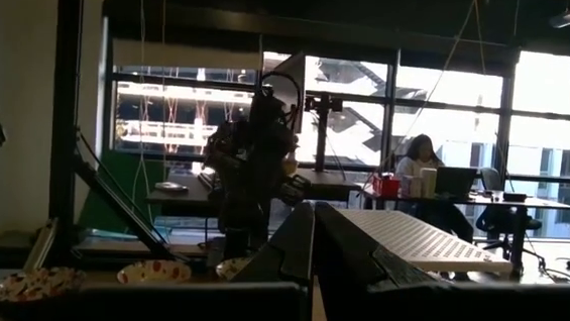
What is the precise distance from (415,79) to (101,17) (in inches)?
124.25

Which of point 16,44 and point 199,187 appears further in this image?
point 16,44

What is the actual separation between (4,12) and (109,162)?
4.684 feet

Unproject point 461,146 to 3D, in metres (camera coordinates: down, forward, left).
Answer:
(-0.149, 3.551, -1.924)

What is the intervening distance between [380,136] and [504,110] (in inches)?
55.46

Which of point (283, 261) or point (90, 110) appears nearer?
point (283, 261)

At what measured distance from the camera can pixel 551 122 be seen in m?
3.613

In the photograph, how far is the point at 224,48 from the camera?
10.761ft

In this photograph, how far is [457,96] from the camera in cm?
350.8

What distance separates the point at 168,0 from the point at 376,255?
11.670 ft

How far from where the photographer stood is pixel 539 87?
354.7 centimetres

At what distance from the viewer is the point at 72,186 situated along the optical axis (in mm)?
659

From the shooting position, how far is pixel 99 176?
2.241 feet

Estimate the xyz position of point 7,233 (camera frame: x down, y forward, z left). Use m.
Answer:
(0.595, 2.635, 2.257)

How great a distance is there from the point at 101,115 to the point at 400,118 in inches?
119.57

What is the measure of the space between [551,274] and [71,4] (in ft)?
12.775

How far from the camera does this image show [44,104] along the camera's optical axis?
2.753 meters

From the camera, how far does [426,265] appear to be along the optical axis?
1.371 feet

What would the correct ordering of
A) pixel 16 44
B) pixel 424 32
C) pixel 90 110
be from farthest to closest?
pixel 424 32, pixel 90 110, pixel 16 44

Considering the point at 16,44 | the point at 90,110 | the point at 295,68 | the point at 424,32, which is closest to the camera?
the point at 295,68

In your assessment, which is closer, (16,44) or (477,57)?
(16,44)

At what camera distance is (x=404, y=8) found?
10.698ft

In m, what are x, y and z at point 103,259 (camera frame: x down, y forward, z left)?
(0.211, 0.691, 0.386)
